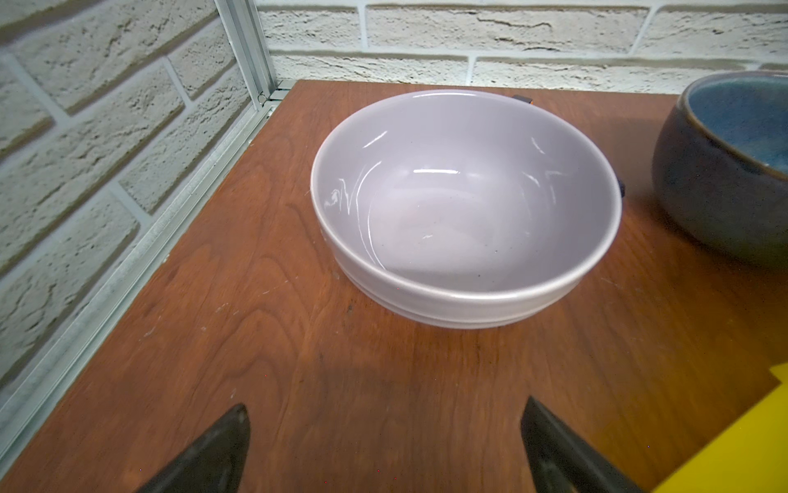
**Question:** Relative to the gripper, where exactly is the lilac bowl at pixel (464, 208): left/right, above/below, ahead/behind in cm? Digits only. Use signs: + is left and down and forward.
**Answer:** -5.9, -2.5, 13.5

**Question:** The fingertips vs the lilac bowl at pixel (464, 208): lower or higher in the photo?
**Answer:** lower

